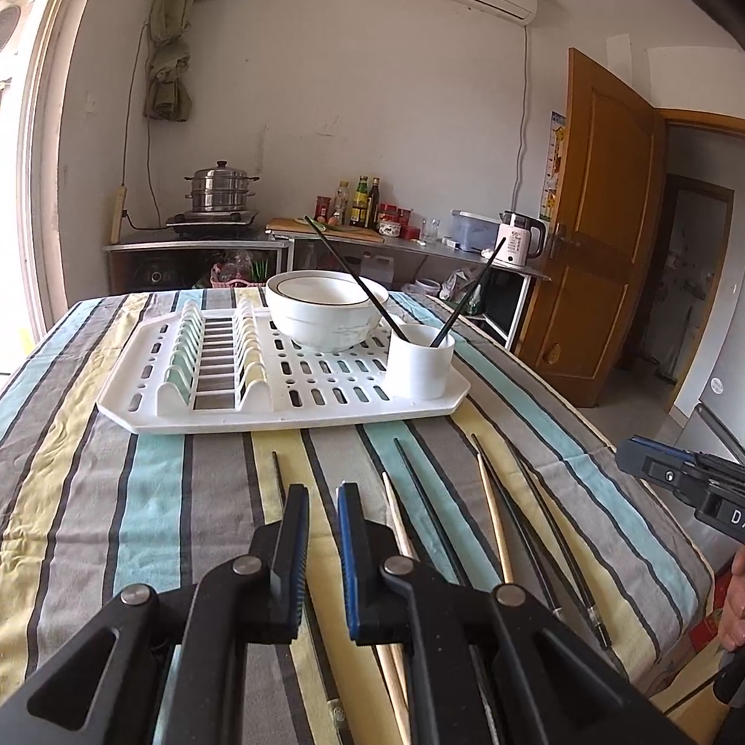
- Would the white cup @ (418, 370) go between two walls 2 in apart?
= no
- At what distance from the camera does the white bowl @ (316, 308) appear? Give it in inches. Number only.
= 15.2
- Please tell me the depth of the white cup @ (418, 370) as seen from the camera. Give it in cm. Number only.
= 35.5
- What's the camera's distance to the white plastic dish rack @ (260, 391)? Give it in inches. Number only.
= 12.6
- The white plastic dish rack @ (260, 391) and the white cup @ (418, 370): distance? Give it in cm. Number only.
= 15.6
